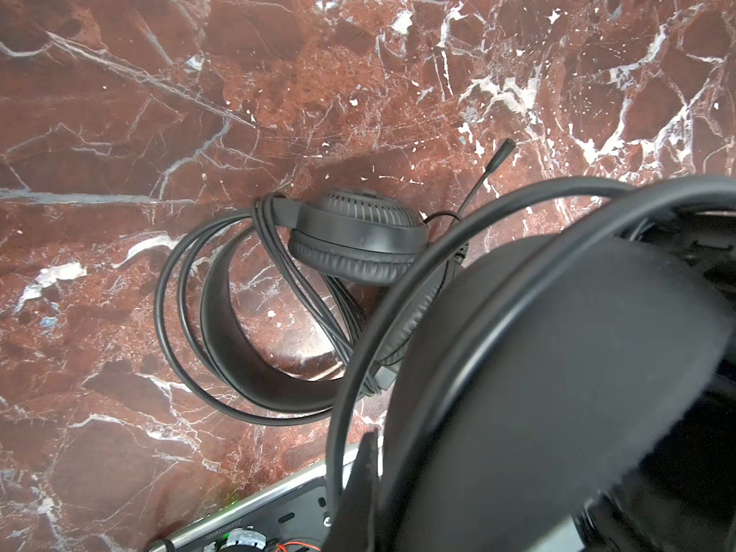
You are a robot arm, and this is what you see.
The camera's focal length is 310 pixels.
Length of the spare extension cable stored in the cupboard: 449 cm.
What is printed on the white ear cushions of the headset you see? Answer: The ear cushions are black, not white.
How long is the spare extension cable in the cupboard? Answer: 449 cm
Which one is more distant from the lens: the point at (84, 294) or the point at (606, 109)? Answer: the point at (606, 109)
Based on this photo, what's the distance between the point at (84, 294) and the point at (91, 120), in inches? Roughly is fine. Say it as you would aloud. Answer: five inches
From this vantage point, how far off is the point at (55, 100), in inches? Roughly is fine. Say it as you would aloud. Answer: nine inches
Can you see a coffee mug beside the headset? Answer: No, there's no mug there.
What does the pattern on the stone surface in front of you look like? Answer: It is reddish-brown marble with irregular white and grey veins and speckles.
